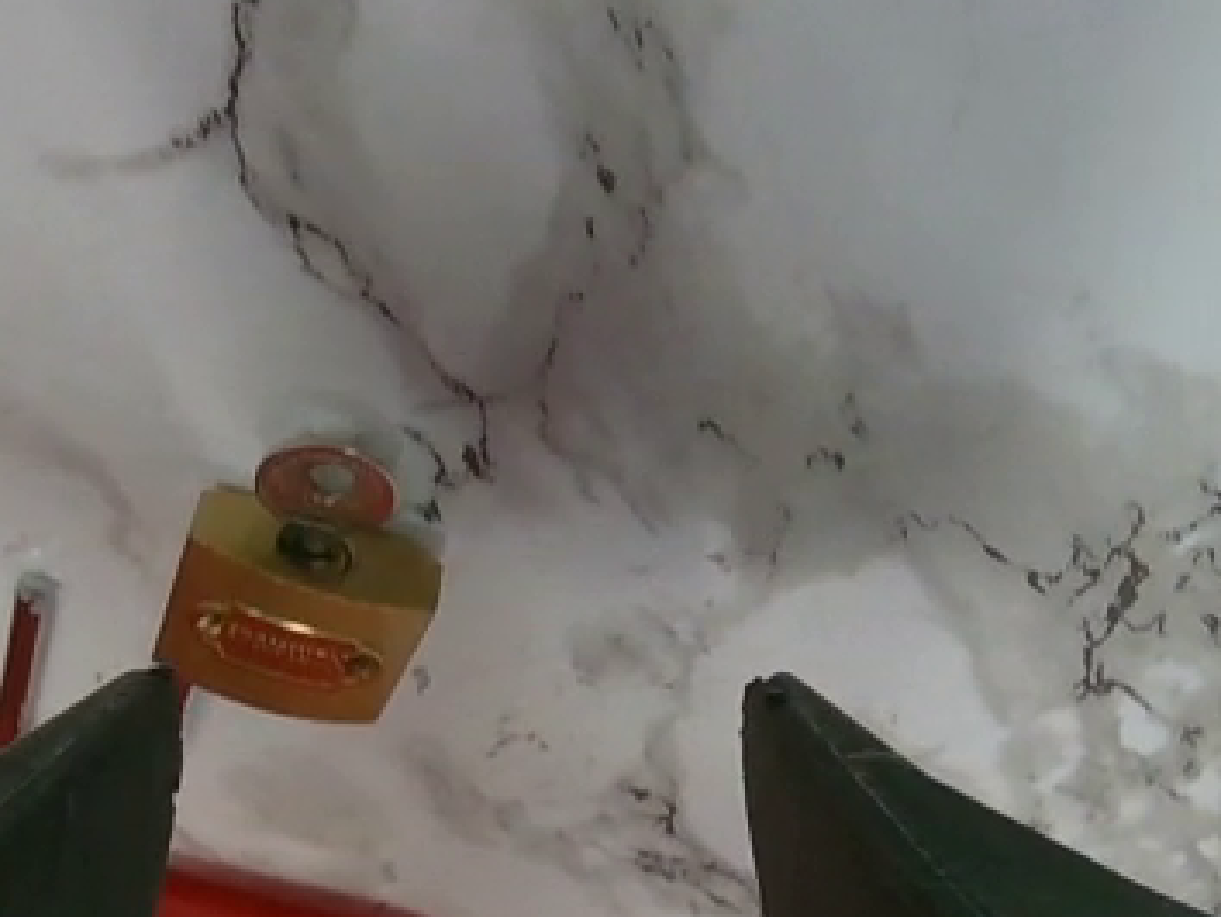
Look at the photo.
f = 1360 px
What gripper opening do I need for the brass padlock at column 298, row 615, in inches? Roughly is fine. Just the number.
1
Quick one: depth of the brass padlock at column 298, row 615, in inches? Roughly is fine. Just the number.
6
